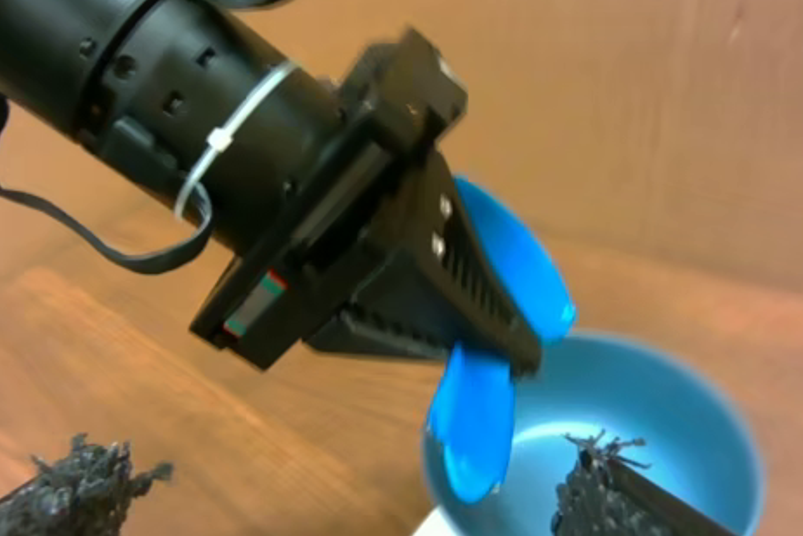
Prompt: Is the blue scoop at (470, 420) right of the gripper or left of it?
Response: Right.

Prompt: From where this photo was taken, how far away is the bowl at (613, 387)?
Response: 35.8 centimeters.

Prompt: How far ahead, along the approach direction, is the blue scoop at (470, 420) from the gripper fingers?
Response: 4.9 centimeters.

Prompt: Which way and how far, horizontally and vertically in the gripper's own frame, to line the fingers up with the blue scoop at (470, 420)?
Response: 3.2 centimeters to the right, 2.9 centimeters down.

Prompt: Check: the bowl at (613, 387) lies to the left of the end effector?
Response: No.

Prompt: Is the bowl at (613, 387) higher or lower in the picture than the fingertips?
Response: Higher.

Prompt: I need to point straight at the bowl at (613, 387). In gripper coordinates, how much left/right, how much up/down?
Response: 16.5 centimeters to the right, 14.6 centimeters down.

